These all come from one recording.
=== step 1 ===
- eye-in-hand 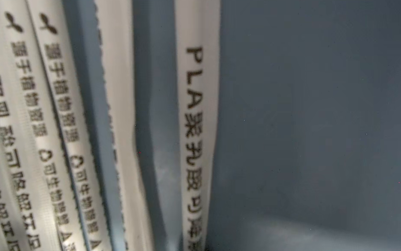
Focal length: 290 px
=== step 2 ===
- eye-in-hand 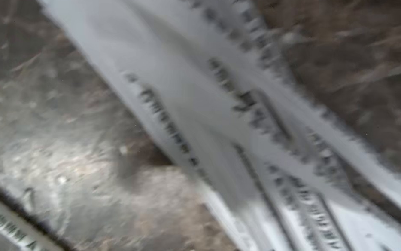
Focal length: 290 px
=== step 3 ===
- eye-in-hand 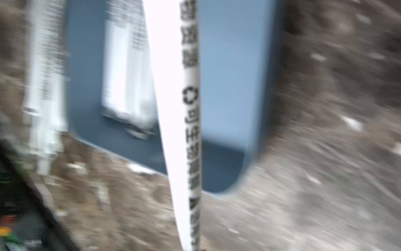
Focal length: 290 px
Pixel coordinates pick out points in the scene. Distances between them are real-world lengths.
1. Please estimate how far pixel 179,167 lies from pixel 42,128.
34.3 cm
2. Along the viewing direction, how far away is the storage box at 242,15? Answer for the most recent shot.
19.8 cm
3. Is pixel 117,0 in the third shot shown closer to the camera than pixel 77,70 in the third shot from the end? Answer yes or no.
No
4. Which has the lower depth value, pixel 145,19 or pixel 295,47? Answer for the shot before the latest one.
Pixel 145,19
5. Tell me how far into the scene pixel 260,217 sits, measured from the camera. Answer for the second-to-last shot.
11.6 cm
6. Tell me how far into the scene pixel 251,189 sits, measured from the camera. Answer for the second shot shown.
11.1 cm
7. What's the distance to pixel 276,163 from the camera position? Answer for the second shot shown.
10.2 cm
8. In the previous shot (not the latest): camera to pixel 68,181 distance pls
11.4 cm
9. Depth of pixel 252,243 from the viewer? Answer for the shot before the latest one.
12.3 cm
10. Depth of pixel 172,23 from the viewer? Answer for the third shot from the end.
6.9 cm
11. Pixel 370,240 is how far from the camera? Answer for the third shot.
17.6 cm
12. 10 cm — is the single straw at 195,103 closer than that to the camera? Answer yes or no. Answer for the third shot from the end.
Yes
